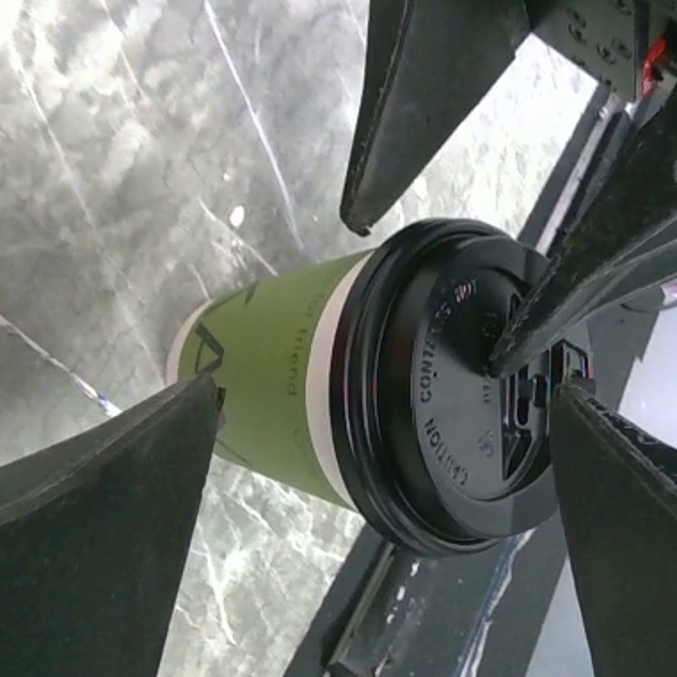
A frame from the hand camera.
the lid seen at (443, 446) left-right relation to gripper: right
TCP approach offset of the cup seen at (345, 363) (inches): 0.5
